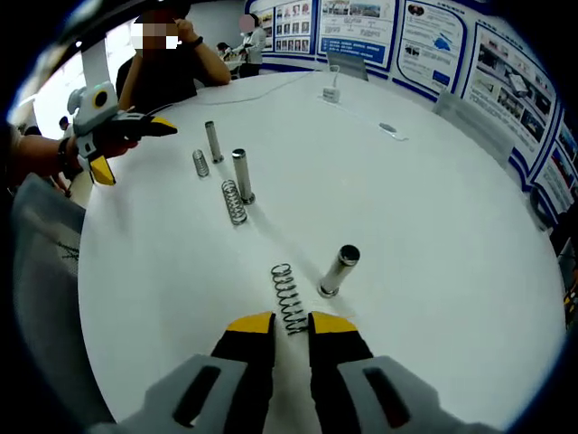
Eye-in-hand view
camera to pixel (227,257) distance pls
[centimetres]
15.0 cm.
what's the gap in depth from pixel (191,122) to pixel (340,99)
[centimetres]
9.9 cm.
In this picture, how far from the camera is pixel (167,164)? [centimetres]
23.3 cm.
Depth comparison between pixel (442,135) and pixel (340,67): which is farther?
Pixel (340,67).
